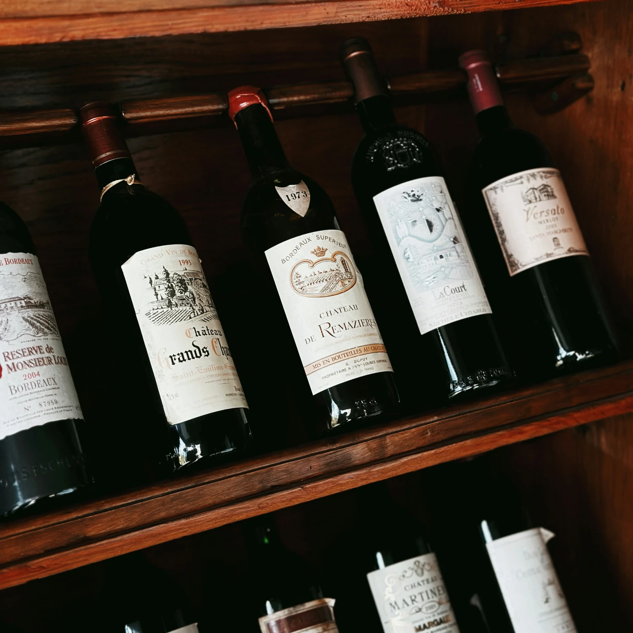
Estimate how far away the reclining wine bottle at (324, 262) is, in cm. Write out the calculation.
Opposite edges: (241, 86), (361, 425)
Actual span: about 37.6 cm
Apparent span = sqrt((361 - 241)^2 + (425 - 86)^2) = 360 px
Focal length: about 760 px
Distance from the camera = focal length * actual span / apparent span = 760 * 37.6 / 360 = 79.4 cm
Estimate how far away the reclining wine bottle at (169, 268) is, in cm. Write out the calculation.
Opposite edges: (94, 102), (211, 464)
Actual span: about 38.1 cm
Apparent span = sqrt((211 - 94)^2 + (464 - 102)^2) = 380 px
Distance from the camera = focal length * actual span / apparent span = 760 * 38.1 / 380 = 76.2 cm
